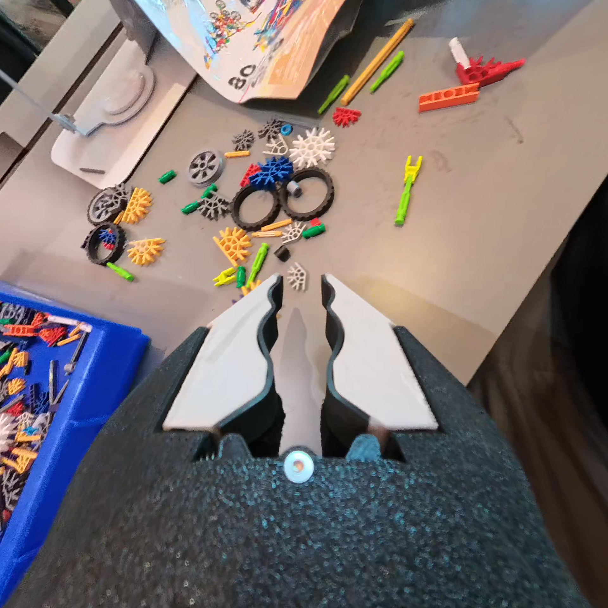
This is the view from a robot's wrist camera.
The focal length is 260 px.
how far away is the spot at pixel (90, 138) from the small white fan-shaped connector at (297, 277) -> About 0.337 m.
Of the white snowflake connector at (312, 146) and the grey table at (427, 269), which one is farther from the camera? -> The white snowflake connector.
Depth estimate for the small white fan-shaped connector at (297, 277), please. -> About 0.186 m.
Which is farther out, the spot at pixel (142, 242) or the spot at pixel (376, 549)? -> The spot at pixel (142, 242).
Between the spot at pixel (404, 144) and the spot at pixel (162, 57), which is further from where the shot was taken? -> The spot at pixel (162, 57).
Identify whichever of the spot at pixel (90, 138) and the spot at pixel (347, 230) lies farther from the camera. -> The spot at pixel (90, 138).
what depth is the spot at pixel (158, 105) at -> About 0.288 m.
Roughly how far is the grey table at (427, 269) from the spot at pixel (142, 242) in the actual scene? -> About 0.244 m.
